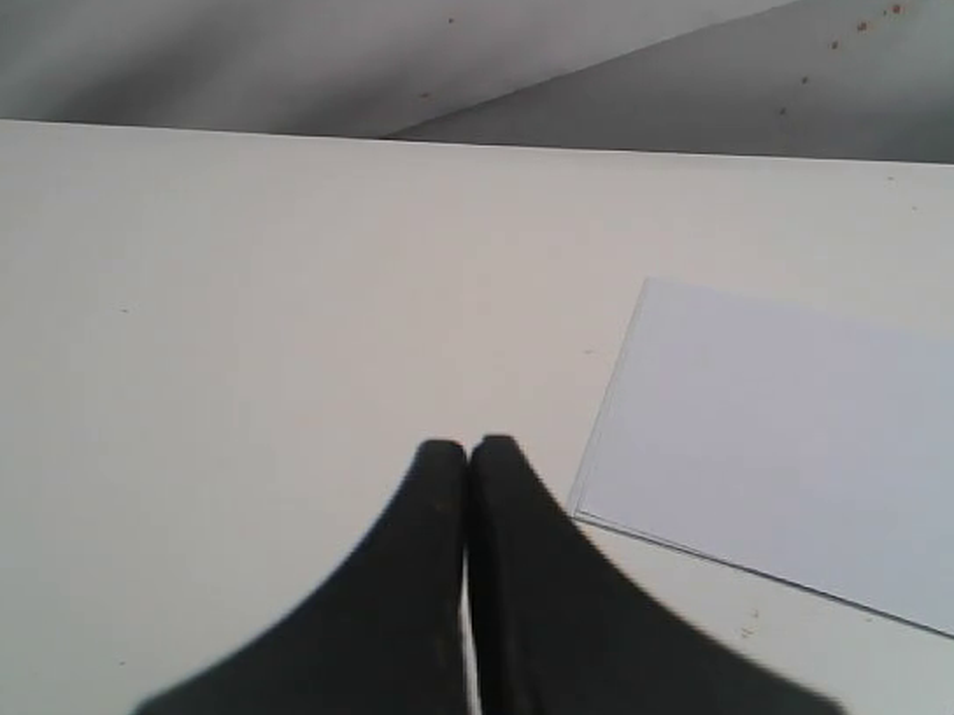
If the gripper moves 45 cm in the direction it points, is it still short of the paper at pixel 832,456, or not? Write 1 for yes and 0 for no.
0
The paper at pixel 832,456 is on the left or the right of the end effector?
Easy: right.
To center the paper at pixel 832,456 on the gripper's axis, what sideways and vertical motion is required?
Move the gripper 17.7 cm to the right and 14.4 cm down.
